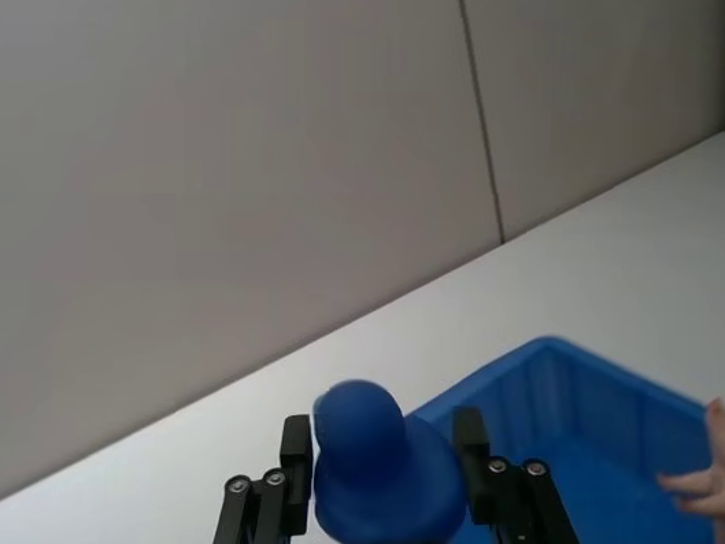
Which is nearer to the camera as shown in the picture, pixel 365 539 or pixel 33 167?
pixel 365 539

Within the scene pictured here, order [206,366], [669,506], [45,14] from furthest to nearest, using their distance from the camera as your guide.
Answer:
[206,366], [45,14], [669,506]

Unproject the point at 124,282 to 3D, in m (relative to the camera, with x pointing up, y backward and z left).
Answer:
(-0.009, -0.424, 0.189)

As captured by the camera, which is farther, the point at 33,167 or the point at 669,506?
the point at 33,167

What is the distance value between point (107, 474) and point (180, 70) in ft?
1.04

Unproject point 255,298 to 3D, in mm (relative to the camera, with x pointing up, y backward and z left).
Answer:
(-23, -488, 97)

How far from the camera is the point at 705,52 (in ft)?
2.26

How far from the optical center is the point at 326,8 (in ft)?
1.50

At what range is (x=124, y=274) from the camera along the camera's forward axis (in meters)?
0.42

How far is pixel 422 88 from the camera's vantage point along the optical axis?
1.709 feet

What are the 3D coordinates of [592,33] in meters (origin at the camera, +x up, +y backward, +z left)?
(0.270, -0.601, -0.261)

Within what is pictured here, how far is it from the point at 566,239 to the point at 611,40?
9.51 inches

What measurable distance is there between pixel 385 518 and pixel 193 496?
0.28m

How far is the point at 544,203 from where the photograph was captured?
2.105ft

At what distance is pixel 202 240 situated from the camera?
0.45 m

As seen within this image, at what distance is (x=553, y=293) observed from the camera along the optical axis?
509mm

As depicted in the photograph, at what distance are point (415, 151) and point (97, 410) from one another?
1.212 feet

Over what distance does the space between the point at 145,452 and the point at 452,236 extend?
36.2 cm

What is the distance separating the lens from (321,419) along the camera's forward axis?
0.15 meters

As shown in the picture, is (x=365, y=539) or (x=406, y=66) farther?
(x=406, y=66)

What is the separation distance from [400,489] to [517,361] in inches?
7.24

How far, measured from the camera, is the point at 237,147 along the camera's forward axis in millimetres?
446

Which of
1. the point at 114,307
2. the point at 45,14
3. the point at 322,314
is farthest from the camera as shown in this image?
the point at 322,314
